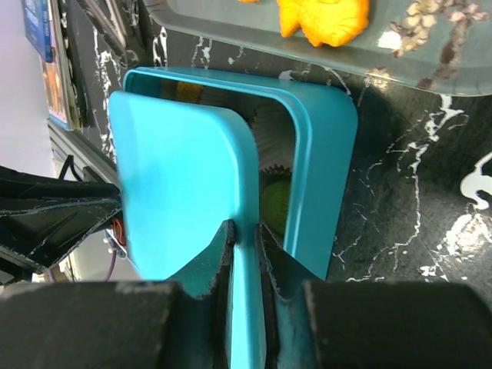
If the orange fish-shaped cookie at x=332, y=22 were pushed farther away from the gripper in the camera view, which side of the gripper would it end up on, left or right?
Right
With respect to the orange fish-shaped cookie, does a rightward slide of the gripper in the camera image move it toward it or away from it?
Toward it
